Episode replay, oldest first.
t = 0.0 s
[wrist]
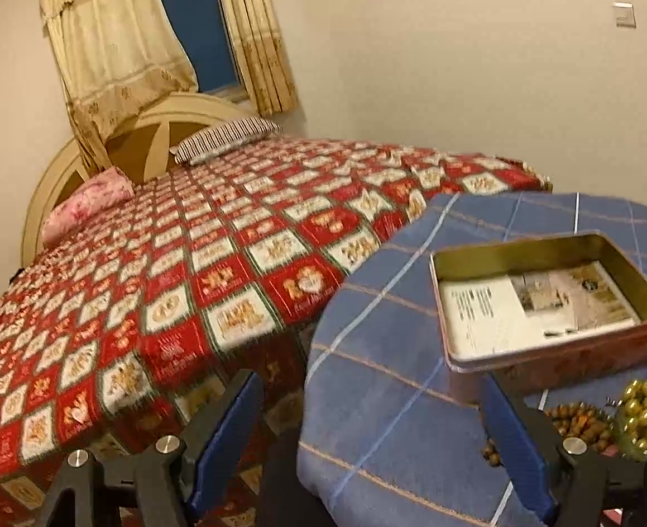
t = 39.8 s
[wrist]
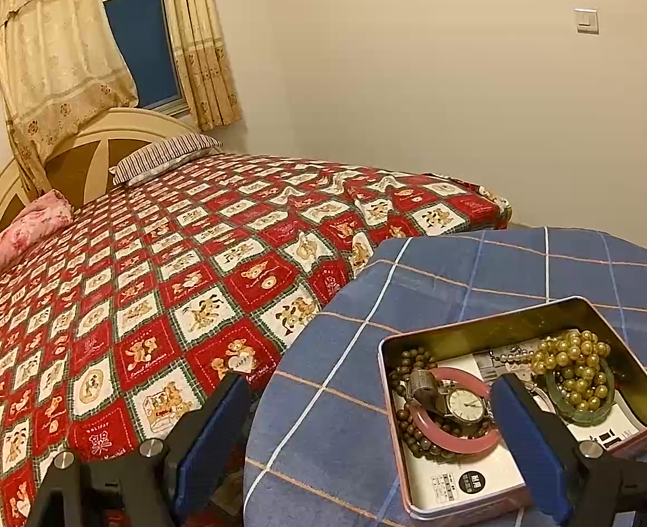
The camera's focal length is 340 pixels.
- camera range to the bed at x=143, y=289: 0.533 m
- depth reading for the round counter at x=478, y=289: 0.361 m
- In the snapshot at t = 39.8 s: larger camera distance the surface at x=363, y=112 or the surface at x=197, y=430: The surface at x=363, y=112
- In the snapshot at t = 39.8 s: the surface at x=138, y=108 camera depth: 1.802 m
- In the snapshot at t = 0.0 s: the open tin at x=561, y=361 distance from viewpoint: 0.194 m
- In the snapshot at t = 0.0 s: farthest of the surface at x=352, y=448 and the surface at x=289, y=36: The surface at x=289, y=36
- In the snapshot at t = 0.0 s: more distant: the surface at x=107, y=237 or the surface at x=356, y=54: The surface at x=356, y=54
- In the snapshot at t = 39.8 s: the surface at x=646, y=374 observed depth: 0.158 m
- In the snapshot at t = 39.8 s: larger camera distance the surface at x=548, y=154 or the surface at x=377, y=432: The surface at x=548, y=154
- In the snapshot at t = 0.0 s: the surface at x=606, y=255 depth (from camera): 0.274 m
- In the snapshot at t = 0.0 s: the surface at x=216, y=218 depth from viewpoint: 0.790 m
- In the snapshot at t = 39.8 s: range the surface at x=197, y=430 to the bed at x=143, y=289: 0.530 m
